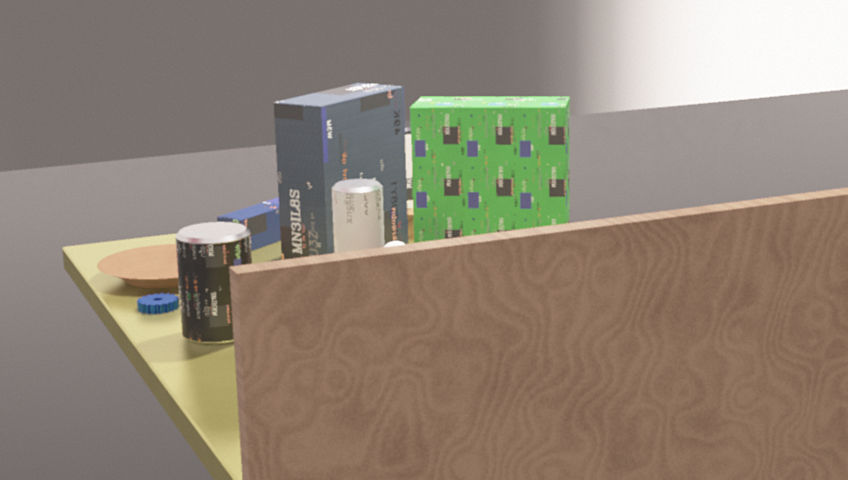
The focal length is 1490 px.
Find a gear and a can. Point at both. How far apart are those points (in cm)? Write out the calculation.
Gear: at (158, 304), depth ≈ 158.4 cm
Can: at (209, 279), depth ≈ 145.5 cm
Difference in the image plane ≈ 7.9 cm
Depth difference = 158.4 − 145.5 = 12.9 cm
Straight-line distance = √(difference in the image plane² + depth difference²) = √(7.9² + 12.9²) = 15.1 cm
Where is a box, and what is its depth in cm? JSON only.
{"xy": [335, 153], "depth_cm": 166.7}
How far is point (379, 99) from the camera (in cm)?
172.6
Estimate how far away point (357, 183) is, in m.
1.56
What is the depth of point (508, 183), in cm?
153.6
